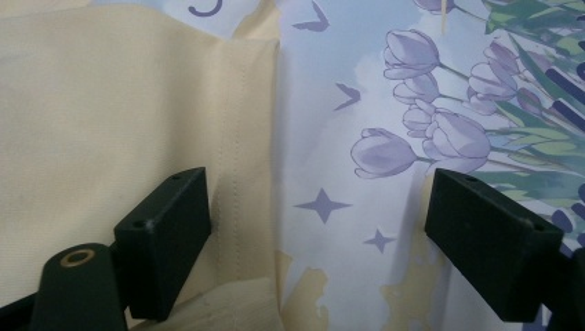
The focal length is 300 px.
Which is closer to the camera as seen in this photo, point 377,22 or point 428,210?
point 428,210

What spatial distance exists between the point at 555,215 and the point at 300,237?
90 millimetres

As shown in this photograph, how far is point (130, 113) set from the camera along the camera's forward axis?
94 millimetres

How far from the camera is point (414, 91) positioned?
12.2 cm

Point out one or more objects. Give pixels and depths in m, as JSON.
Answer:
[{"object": "yellow cloth", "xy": [104, 104], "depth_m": 0.094}, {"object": "tulips", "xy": [455, 138], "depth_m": 0.115}]

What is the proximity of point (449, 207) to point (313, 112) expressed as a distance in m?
0.061

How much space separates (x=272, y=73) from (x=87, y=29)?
65 millimetres

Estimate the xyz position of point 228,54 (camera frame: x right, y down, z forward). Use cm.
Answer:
(-2.4, -4.1, 11.1)

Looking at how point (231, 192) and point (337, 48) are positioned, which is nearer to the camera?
point (231, 192)

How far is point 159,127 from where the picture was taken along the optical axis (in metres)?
0.094

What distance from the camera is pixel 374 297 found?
0.097 meters

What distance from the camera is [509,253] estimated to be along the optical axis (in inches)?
2.41

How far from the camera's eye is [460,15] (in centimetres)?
13.5

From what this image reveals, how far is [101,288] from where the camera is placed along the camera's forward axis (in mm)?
52

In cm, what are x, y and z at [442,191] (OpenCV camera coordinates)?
(4.1, 0.7, 8.2)

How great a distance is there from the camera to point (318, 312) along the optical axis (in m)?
0.095

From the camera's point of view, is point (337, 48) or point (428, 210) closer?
point (428, 210)

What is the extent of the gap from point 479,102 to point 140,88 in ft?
0.416
